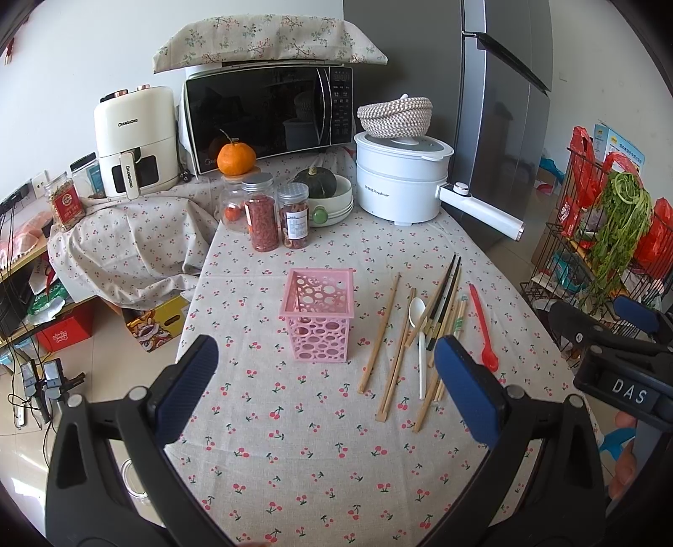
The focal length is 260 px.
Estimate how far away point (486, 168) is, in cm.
61.5
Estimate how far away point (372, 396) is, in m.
0.279
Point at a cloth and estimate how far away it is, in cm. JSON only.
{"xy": [281, 451], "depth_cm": 22.5}
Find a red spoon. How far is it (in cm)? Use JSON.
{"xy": [489, 357], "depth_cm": 29.7}
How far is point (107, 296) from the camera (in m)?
0.515
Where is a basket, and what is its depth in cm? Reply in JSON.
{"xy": [319, 304], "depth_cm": 34.3}
